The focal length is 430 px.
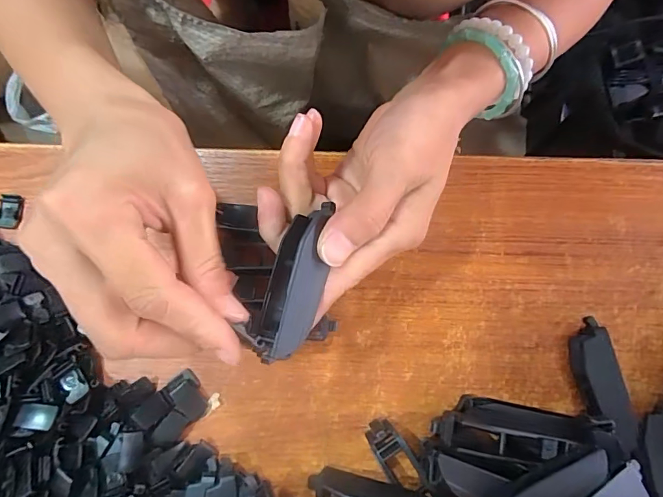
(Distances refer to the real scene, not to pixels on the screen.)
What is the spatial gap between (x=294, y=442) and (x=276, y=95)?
311mm

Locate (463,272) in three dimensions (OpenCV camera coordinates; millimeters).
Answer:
(81, 15, 265)

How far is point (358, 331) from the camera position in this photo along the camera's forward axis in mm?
257

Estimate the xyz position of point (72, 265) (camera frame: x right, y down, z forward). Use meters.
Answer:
(-0.086, 0.006, 0.144)

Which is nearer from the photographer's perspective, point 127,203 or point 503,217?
point 127,203

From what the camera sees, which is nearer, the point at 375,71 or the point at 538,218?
the point at 538,218

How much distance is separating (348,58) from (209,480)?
0.412 m

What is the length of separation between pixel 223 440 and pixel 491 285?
18.2 cm

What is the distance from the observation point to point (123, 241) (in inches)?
5.57

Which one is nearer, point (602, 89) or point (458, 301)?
point (458, 301)

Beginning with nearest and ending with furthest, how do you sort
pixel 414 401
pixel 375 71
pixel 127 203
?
pixel 127 203 < pixel 414 401 < pixel 375 71

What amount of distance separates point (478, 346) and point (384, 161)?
13.6 centimetres

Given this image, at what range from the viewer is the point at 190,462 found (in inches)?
9.08

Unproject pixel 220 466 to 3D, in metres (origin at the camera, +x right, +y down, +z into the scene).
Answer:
(-0.059, 0.117, 0.231)

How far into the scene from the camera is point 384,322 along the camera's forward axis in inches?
10.17

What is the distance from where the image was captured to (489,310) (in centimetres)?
26.0

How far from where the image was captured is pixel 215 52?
0.348 m

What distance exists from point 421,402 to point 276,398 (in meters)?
0.084

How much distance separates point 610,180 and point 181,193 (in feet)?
0.864

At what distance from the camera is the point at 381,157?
186 mm

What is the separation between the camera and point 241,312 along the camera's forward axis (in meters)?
0.171

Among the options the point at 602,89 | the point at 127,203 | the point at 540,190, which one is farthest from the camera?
the point at 602,89

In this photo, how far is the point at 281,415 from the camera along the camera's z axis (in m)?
0.246
